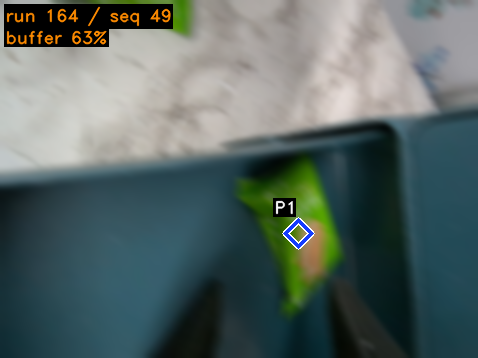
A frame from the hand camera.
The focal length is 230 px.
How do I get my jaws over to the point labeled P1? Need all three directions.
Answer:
Right 1.5 cm; up 0.3 cm; forward 3.1 cm
